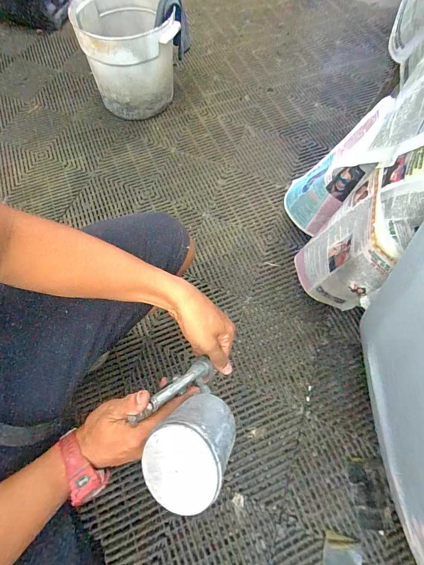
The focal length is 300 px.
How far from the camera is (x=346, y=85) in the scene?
978 millimetres

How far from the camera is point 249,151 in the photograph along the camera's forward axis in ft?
3.201

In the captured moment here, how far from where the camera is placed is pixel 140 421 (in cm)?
38.7

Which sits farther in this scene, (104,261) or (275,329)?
(275,329)

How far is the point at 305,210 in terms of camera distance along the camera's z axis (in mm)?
758

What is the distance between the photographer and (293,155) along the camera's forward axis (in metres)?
0.977

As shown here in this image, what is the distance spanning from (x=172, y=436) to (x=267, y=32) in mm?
1285

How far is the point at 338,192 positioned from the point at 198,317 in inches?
17.69

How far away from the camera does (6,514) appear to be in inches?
13.24

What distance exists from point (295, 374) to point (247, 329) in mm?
151

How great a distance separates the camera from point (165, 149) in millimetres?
957

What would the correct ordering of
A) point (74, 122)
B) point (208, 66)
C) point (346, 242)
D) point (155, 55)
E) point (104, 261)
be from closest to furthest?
1. point (104, 261)
2. point (346, 242)
3. point (155, 55)
4. point (74, 122)
5. point (208, 66)

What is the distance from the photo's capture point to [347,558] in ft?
2.217

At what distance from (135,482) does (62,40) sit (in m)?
1.565

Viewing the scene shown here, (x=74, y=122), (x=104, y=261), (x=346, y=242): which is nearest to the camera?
(x=104, y=261)

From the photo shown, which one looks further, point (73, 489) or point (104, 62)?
point (104, 62)

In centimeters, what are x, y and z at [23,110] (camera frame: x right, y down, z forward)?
(-71.4, -65.4, 99.1)

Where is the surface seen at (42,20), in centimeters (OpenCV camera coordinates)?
(-71.6, -111.1, 106.5)

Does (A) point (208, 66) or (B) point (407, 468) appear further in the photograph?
(A) point (208, 66)

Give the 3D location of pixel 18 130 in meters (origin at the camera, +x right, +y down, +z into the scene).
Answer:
(-0.695, -0.549, 0.948)

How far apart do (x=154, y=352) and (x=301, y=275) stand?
1.346 feet

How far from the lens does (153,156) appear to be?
94.6 cm

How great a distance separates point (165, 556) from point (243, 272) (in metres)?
0.622
